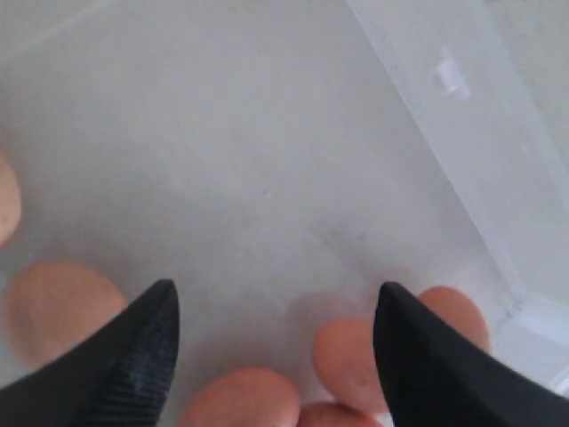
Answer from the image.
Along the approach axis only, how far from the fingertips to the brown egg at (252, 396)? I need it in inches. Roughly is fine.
About 2 inches

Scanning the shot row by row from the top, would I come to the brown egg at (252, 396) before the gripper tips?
No

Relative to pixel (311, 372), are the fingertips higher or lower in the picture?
Higher

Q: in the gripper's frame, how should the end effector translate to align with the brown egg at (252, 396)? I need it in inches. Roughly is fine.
0 inches to the left, 3 inches down

